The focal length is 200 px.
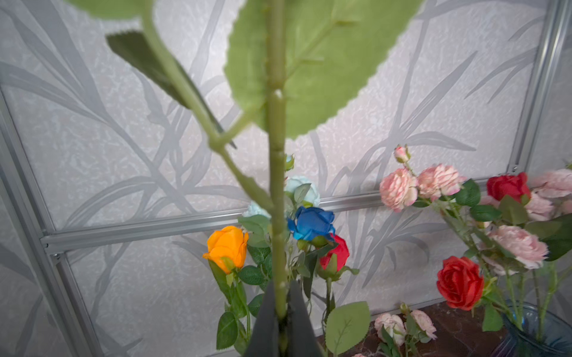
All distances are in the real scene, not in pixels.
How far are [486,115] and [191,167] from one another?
2.590 ft

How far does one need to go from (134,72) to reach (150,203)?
24.8 centimetres

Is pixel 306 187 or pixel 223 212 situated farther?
pixel 223 212

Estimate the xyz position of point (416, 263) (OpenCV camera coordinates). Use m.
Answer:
(0.426, 0.260, 0.651)

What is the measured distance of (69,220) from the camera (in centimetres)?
41.2

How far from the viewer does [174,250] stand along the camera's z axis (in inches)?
18.82

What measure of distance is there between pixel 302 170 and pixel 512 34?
0.625 metres

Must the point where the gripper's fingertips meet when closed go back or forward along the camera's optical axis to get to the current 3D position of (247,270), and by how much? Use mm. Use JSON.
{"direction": "forward", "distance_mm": 192}

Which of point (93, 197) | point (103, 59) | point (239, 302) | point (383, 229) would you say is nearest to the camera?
point (239, 302)

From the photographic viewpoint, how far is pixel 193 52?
1.277 feet

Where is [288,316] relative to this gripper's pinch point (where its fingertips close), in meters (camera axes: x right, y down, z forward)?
(0.002, -0.003, -0.020)

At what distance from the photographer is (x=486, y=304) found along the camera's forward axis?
352 mm

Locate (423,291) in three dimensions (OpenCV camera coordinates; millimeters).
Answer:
(474, 366, 686)

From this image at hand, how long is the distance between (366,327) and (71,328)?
0.617 metres

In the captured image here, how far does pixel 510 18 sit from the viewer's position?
1.628ft

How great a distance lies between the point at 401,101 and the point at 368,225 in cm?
32.2

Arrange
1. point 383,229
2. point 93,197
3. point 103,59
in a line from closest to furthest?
point 103,59, point 93,197, point 383,229

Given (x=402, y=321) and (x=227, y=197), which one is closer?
(x=227, y=197)

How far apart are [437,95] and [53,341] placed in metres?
1.021

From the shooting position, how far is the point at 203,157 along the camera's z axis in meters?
0.441

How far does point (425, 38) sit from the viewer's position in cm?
47.1

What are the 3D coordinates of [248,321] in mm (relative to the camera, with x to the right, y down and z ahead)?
(-49, 183, 272)

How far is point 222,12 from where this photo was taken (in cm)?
38.2

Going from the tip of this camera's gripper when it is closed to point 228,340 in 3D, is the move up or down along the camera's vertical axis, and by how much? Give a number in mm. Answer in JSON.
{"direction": "down", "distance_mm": 123}

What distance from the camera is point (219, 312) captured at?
54.6cm

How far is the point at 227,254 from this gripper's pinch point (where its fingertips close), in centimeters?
20.9

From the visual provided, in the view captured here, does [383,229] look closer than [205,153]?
No
